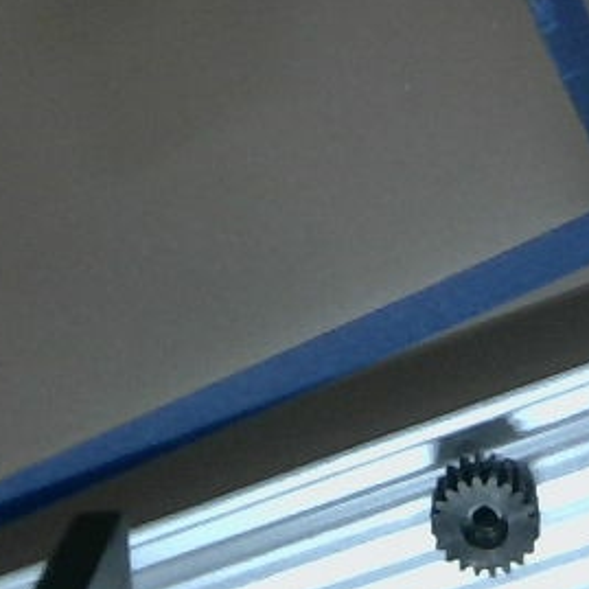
Width-wise, the bearing gear comes in at 21 mm.
